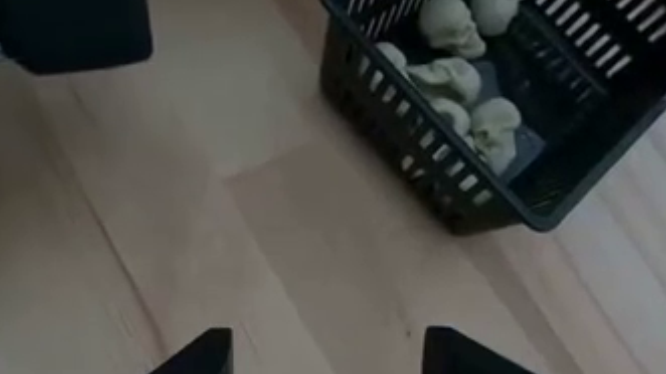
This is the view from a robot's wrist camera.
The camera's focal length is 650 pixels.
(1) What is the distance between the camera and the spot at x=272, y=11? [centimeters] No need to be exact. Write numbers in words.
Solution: twenty-nine centimetres
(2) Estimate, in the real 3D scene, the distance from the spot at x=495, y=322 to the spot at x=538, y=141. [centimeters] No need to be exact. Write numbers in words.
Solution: nine centimetres
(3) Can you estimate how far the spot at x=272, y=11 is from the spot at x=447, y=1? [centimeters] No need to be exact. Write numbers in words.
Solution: eight centimetres
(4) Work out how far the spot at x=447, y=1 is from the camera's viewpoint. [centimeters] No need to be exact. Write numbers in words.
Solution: twenty-nine centimetres
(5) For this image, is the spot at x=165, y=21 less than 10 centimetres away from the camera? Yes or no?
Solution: no
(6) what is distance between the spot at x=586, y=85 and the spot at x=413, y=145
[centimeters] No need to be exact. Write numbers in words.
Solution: thirteen centimetres
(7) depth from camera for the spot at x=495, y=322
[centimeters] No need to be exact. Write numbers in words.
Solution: twenty-six centimetres
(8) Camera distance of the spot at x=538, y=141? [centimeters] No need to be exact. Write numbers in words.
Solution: thirty centimetres
